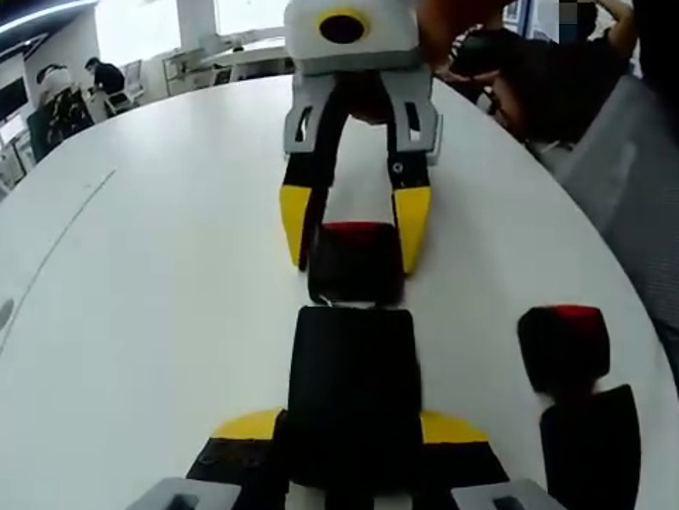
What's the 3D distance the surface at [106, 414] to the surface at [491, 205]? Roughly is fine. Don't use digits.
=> three hundred fifteen millimetres
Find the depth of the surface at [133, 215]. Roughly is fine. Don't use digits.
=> two hundred twenty-nine millimetres
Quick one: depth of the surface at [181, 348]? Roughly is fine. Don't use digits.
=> one hundred forty-two millimetres
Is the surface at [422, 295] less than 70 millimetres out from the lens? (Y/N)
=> N
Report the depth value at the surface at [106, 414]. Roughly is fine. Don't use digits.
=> one hundred nine millimetres
